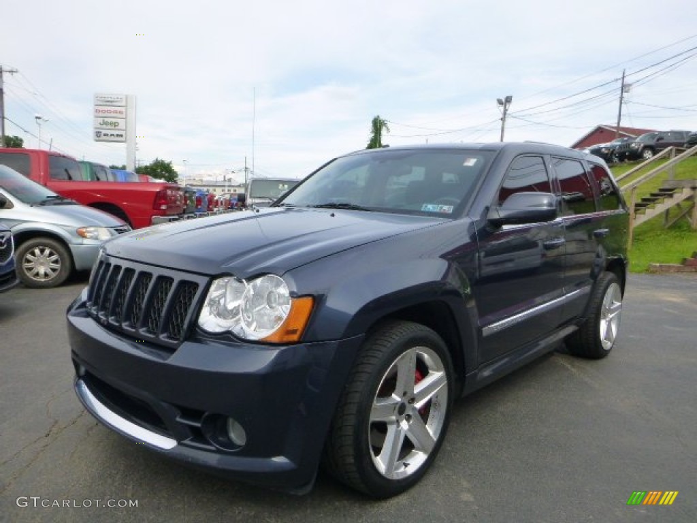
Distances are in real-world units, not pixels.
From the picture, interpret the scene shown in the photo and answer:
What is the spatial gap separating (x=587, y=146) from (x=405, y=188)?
68.1 m

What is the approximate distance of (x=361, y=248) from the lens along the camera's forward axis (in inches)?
88.8

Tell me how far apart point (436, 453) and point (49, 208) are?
6.41 m

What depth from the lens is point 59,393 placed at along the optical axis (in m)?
3.44

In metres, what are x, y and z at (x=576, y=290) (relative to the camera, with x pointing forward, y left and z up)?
(3.86, -1.68, -0.21)

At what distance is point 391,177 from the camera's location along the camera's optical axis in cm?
347

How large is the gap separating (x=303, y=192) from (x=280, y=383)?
2.20 metres

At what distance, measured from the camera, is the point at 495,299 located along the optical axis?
2.88 m

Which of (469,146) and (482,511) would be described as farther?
(469,146)

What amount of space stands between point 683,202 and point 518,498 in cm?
1633

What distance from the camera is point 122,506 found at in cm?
222

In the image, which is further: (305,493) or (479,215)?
(479,215)

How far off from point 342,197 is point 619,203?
2.82 metres

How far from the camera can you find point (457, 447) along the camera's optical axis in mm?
2877

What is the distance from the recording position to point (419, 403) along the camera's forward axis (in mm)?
2426

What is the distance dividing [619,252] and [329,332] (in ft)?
11.9

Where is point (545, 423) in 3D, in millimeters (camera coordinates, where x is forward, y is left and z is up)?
(3221, -1206, -989)

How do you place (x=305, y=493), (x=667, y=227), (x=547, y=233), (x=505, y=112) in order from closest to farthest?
(x=305, y=493) → (x=547, y=233) → (x=667, y=227) → (x=505, y=112)

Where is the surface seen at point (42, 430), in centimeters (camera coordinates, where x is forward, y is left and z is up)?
(293, 170, -94)

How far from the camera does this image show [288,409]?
1.93 meters

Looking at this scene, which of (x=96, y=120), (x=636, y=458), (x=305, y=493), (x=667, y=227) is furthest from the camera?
(x=96, y=120)

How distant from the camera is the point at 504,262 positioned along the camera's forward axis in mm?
2941

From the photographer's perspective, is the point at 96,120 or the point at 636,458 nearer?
the point at 636,458
